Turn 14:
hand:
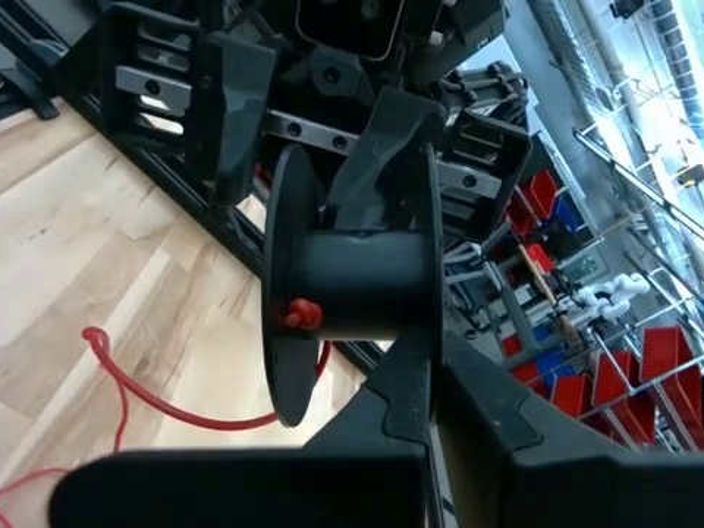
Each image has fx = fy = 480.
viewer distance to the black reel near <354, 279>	12 centimetres.
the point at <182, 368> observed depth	49 centimetres.
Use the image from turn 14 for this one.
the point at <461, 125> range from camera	20 centimetres.
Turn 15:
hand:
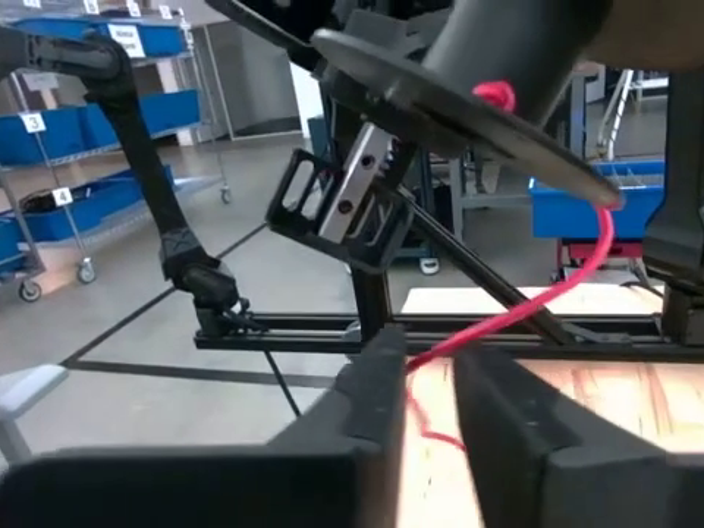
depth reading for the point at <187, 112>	411 centimetres.
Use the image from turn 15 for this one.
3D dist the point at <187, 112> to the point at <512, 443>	448 centimetres.
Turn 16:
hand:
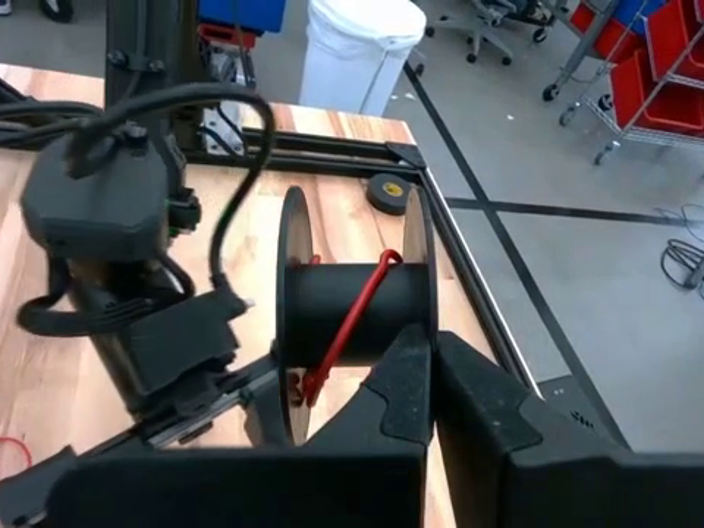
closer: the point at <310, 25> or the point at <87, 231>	The point at <87, 231>.
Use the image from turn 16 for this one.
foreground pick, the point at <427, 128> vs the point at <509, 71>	The point at <427, 128>.
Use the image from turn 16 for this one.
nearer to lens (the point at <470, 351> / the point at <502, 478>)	The point at <502, 478>.
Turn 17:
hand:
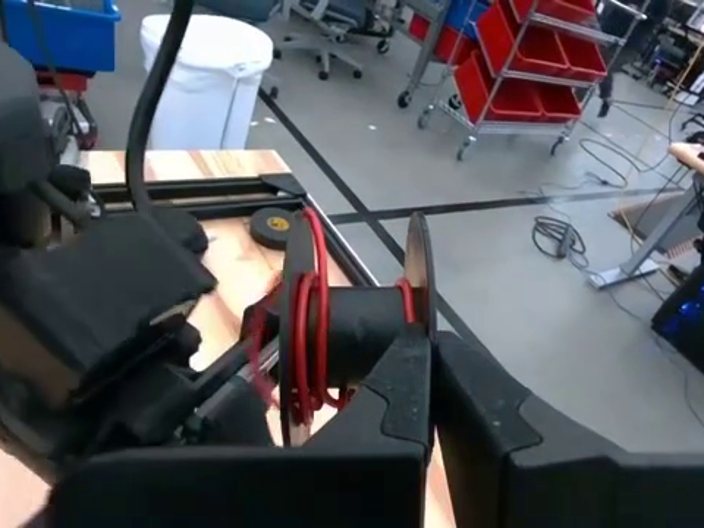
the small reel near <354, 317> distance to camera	13 centimetres.
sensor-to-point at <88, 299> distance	14 centimetres.
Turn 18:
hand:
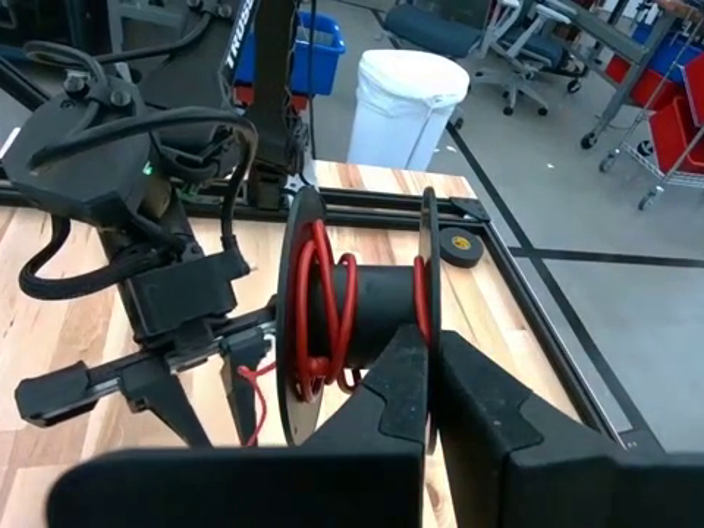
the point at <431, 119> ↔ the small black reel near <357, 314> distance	184 centimetres.
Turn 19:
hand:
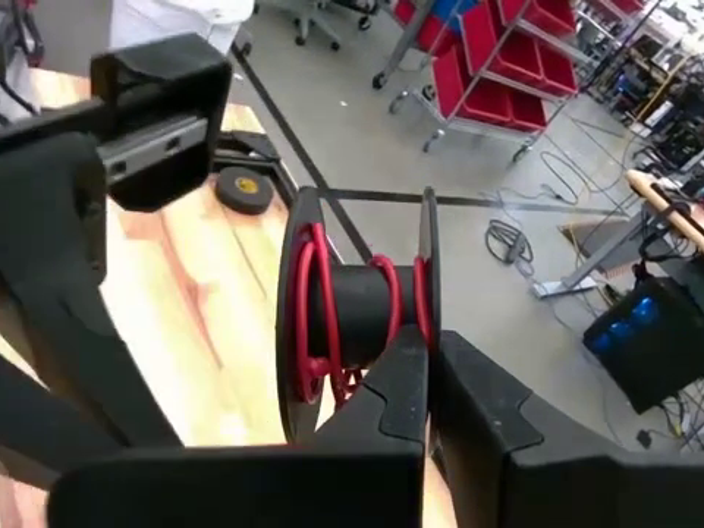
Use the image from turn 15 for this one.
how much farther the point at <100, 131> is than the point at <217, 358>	114 centimetres.
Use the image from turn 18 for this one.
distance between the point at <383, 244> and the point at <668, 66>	311 centimetres.
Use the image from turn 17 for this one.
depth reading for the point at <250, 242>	69 centimetres.
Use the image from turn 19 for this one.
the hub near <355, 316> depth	12 centimetres.
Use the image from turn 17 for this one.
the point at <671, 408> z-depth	184 centimetres.
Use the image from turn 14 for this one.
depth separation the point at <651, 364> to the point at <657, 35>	106 centimetres.
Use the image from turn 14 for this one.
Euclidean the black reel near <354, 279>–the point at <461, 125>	12 centimetres.
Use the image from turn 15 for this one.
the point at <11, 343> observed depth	263 centimetres.
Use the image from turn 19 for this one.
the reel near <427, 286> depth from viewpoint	11 centimetres.
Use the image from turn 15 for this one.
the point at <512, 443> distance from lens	7 centimetres.
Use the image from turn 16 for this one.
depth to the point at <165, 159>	32 centimetres.
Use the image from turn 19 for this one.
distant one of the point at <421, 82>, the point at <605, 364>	The point at <421, 82>.
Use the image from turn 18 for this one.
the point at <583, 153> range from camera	321 centimetres.
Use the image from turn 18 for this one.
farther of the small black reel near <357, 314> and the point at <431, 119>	The point at <431, 119>.
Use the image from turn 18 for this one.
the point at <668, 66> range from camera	283 centimetres.
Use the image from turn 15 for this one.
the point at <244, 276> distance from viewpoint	290 centimetres.
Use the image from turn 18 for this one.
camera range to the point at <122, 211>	25 centimetres.
